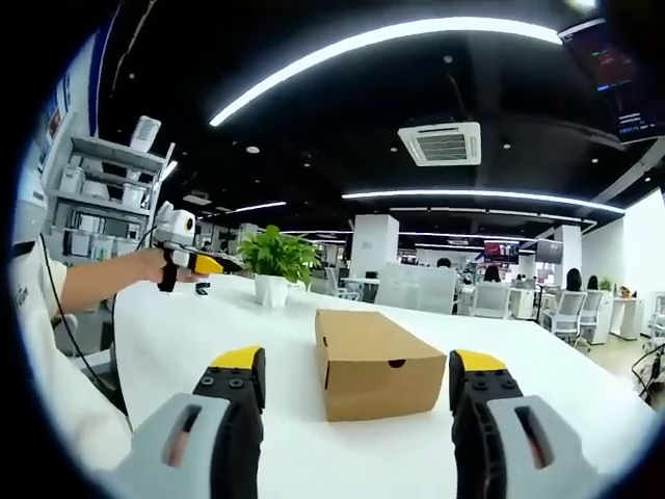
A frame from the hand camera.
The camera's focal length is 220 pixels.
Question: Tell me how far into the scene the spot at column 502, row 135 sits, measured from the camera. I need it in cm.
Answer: 194.8cm

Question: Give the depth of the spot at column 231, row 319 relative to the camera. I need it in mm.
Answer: 569mm

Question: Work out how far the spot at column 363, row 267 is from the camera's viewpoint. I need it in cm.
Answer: 534.1cm

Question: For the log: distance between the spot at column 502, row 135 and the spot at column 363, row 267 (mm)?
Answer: 4166mm

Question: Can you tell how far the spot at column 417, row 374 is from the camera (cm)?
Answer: 23.8cm

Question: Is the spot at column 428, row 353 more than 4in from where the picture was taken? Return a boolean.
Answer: true

